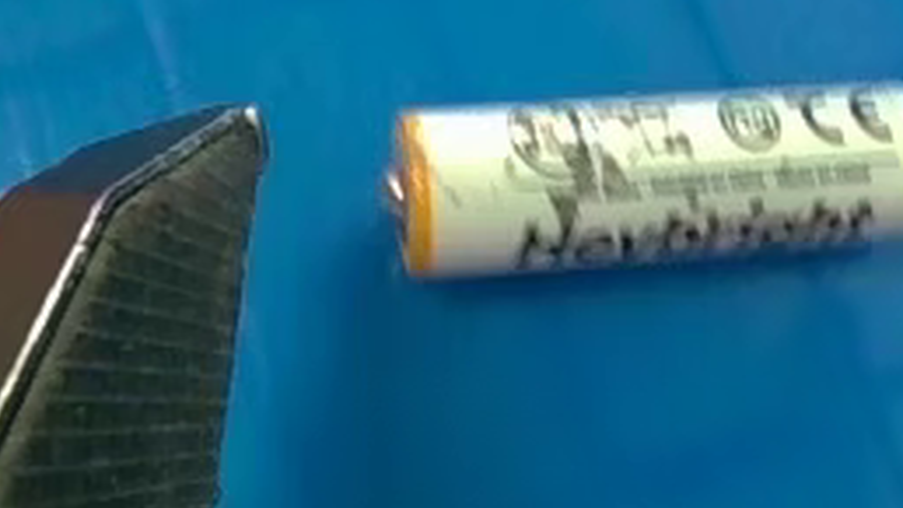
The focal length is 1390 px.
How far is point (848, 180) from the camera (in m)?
0.120
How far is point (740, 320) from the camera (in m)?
0.124
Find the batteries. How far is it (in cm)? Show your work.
Pixel: (670, 180)
Edge pixels: (662, 95), (671, 260)
Size in the image = √((671 − 662)² + (260 − 95)²) = 165 px
Actual size ≈ 1.4 cm
Depth = focal length × actual size ÷ size in the image = 1390 × 1.4 ÷ 165 = 11.8 cm
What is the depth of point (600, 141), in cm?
11.5
